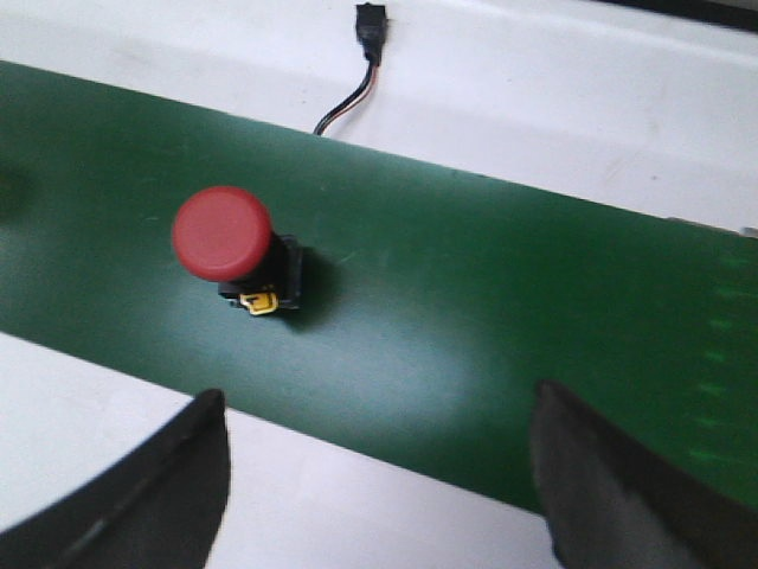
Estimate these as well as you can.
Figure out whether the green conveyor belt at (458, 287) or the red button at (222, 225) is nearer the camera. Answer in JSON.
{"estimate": "red button"}

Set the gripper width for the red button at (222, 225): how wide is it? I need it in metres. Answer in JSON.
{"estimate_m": 0.035}

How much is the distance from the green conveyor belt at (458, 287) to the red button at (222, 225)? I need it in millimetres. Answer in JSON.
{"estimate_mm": 120}

